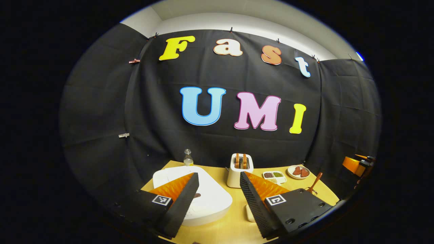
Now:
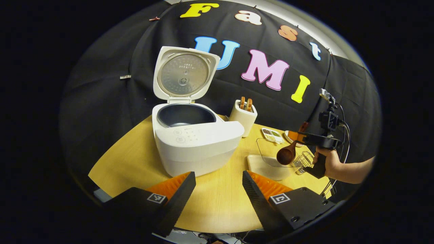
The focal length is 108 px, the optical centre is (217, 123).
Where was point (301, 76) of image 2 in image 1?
[295, 105]
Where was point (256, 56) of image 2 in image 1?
[245, 99]
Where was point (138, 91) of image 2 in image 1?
[139, 149]
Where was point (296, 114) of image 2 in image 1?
[298, 145]
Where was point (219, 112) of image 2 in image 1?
[220, 163]
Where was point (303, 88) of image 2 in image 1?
[300, 117]
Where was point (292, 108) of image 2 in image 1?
[292, 141]
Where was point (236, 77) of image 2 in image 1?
[229, 128]
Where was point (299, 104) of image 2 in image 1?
[298, 134]
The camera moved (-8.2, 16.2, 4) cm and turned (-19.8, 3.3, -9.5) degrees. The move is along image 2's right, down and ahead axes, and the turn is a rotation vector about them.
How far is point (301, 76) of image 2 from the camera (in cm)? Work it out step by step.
In image 1: (295, 105)
Lens distortion: too large to triangulate
Depth by eye ≈ 65.7 cm
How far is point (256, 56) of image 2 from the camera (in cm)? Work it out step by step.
In image 1: (245, 99)
Lens distortion: too large to triangulate
Depth by eye ≈ 61.9 cm
